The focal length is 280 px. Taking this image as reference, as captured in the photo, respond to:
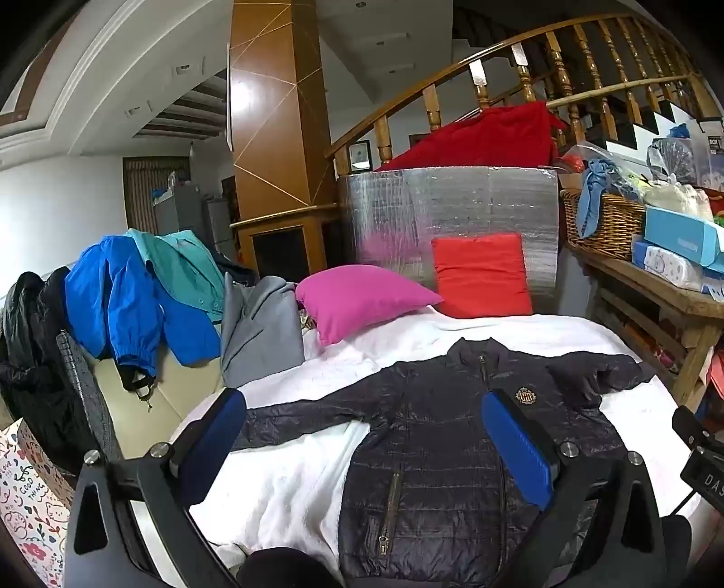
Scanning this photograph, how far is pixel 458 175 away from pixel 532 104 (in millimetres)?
565

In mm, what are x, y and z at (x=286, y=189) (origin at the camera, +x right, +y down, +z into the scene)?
(-321, -512, 1068)

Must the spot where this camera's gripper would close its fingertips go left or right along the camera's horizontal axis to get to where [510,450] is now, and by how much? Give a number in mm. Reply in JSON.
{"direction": "right", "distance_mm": 55}

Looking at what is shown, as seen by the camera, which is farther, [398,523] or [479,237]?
[479,237]

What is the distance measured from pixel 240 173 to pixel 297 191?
0.331m

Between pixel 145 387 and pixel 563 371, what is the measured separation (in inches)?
38.38

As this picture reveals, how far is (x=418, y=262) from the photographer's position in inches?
49.76

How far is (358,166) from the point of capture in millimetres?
4410

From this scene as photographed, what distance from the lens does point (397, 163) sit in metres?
1.110

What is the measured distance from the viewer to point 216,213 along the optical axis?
14.255ft

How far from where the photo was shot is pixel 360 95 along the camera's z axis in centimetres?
333.9

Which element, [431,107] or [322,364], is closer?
[322,364]

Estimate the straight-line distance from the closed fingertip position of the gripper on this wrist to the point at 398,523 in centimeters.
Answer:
32.1

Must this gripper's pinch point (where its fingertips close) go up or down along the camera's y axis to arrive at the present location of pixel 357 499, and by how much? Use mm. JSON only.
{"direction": "down", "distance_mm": 251}

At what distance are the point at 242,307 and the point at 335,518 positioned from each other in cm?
74.3

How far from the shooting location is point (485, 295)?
3.306ft

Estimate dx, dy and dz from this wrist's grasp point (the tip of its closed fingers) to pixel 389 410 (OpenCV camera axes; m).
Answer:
(0.055, 0.163, 0.395)

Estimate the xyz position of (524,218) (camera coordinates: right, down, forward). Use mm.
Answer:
(720, -406, 1030)

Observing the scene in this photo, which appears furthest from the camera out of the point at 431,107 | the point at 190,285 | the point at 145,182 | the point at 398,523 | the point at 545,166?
the point at 145,182

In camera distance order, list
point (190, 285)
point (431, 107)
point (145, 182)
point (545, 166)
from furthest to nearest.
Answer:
point (145, 182)
point (431, 107)
point (545, 166)
point (190, 285)

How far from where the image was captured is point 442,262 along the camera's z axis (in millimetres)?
1143

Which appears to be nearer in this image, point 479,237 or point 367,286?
point 367,286

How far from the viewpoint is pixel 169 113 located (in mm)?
2430

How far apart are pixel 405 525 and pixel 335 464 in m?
0.179

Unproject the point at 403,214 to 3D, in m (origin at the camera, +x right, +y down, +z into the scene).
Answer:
(0.188, -0.433, 1.187)

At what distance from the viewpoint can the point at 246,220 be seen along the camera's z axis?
1.136 meters

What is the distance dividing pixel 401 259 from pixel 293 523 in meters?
1.142
